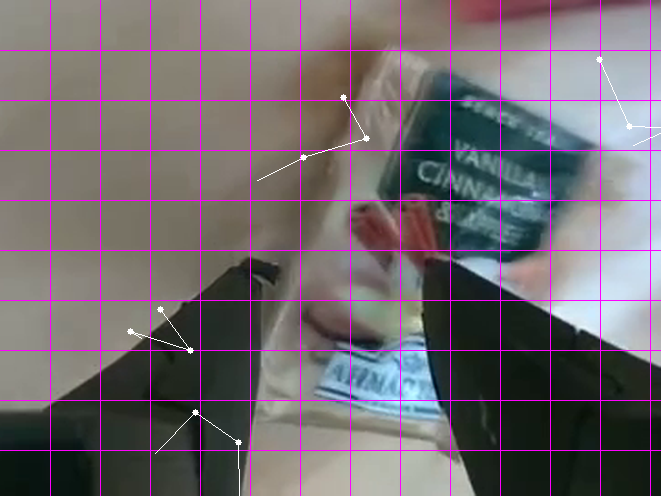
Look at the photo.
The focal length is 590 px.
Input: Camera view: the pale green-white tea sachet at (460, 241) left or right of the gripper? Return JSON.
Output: {"value": "right"}
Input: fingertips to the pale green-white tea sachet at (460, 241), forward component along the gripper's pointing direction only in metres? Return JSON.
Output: {"value_m": 0.008}
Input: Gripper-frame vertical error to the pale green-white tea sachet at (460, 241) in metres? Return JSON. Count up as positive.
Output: {"up_m": 0.003}
